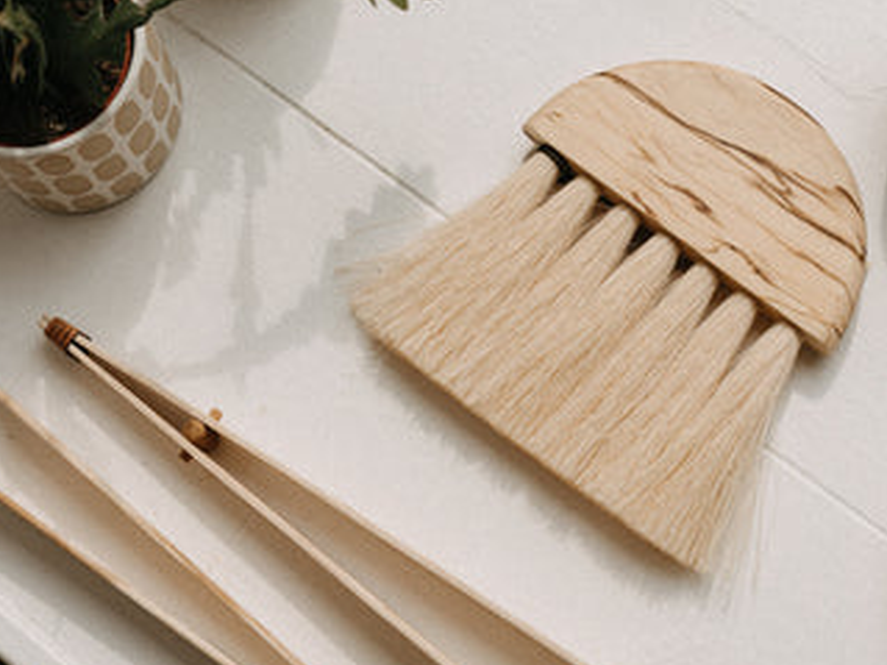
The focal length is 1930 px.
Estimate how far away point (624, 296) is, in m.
0.708
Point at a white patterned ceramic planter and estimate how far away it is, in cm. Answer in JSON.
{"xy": [90, 146], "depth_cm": 67.6}
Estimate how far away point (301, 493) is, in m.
0.696
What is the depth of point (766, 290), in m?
0.706
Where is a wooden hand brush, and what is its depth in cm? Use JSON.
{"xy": [638, 290], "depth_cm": 70.9}
